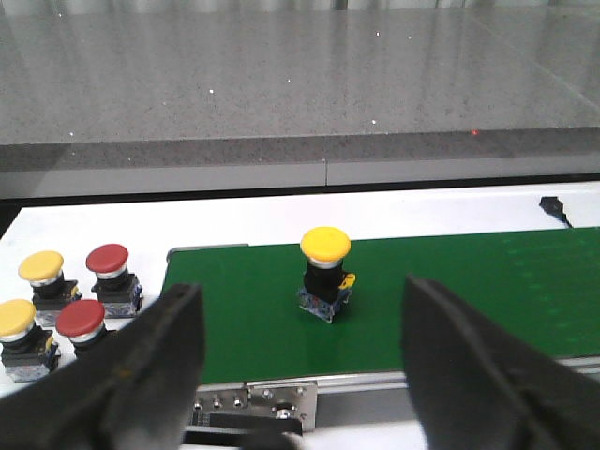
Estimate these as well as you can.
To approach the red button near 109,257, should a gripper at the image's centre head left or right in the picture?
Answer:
Left
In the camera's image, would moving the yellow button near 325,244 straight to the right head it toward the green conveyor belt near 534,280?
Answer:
Yes
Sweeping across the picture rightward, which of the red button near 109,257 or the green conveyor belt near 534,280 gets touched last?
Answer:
The green conveyor belt
